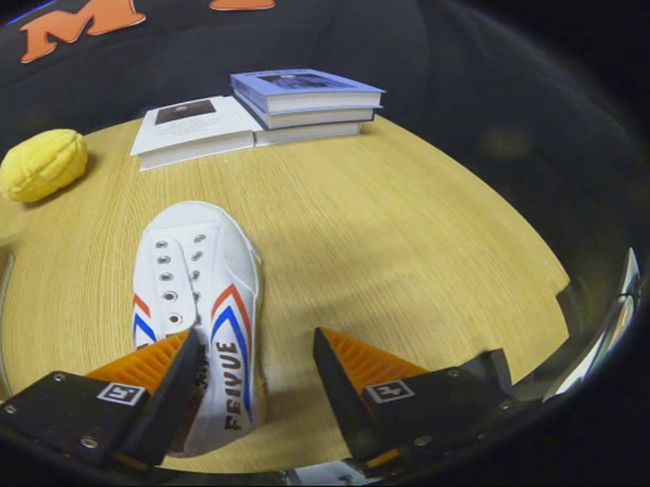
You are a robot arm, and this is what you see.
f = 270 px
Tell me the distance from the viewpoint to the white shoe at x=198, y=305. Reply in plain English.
I'd estimate 13.8 centimeters.
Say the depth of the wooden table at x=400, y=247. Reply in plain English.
Somewhere near 24.6 centimeters.
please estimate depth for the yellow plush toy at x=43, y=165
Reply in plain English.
The yellow plush toy at x=43, y=165 sits about 19.8 centimeters away.
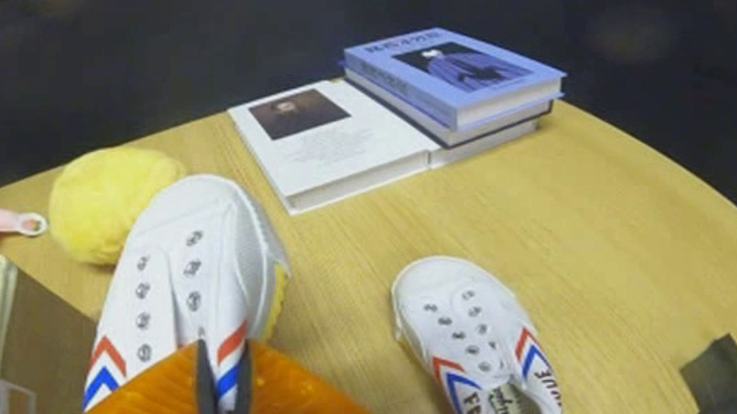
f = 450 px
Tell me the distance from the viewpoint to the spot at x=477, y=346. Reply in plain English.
I'd estimate 25.4 centimeters.
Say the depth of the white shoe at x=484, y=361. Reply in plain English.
Somewhere near 24.4 centimeters.
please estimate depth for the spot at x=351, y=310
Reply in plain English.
The spot at x=351, y=310 sits about 34.5 centimeters away.
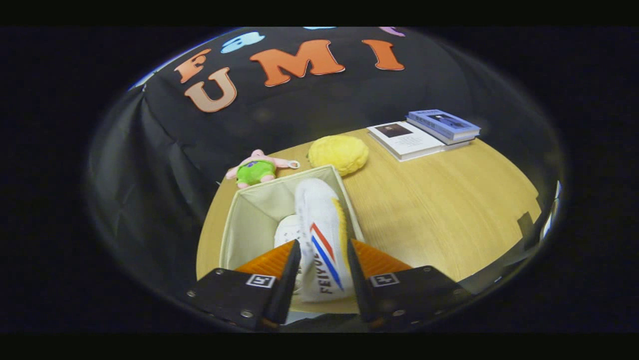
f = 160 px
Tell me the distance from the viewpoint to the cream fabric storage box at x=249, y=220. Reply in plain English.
I'd estimate 27.4 centimeters.
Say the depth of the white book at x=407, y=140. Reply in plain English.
Somewhere near 47.1 centimeters.
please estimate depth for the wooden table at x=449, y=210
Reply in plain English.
The wooden table at x=449, y=210 sits about 27.8 centimeters away.
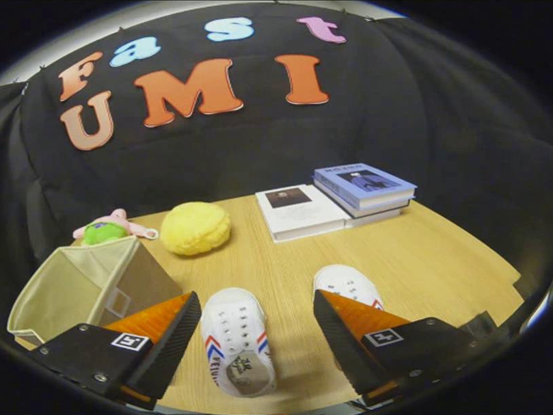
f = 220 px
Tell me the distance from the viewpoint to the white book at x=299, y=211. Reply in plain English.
I'd estimate 53.5 centimeters.
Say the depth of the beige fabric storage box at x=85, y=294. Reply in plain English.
Somewhere near 25.0 centimeters.
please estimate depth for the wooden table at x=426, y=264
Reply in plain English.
The wooden table at x=426, y=264 sits about 32.1 centimeters away.
